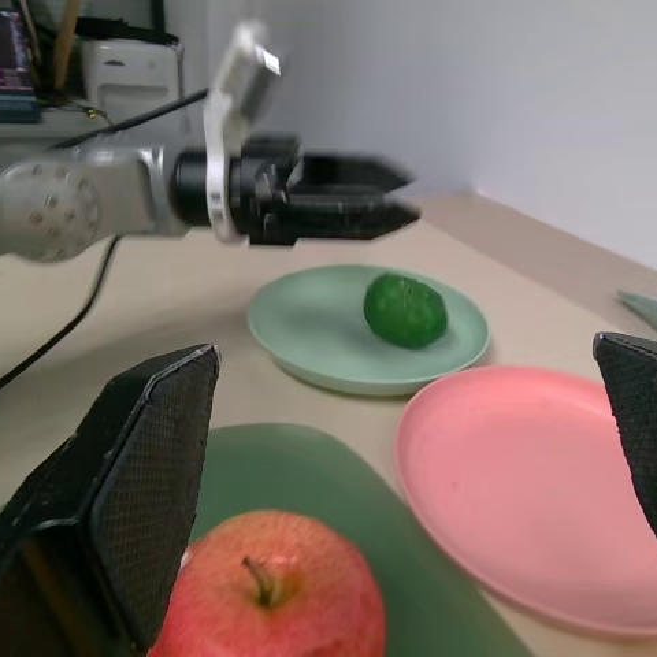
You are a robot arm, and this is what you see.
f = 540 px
> Would the dark green fruit seen at (x=404, y=308) need a longer hook than the apple to pull it in to the camera?
yes
> Which side of the dark green fruit seen at (x=404, y=308), left or right in the image, would need padding to protect it from a sideways knock against the apple?
left
> A crop window is centered on the apple. To re-center it on the dark green fruit seen at (x=404, y=308), which way should it slide, left or right?
right
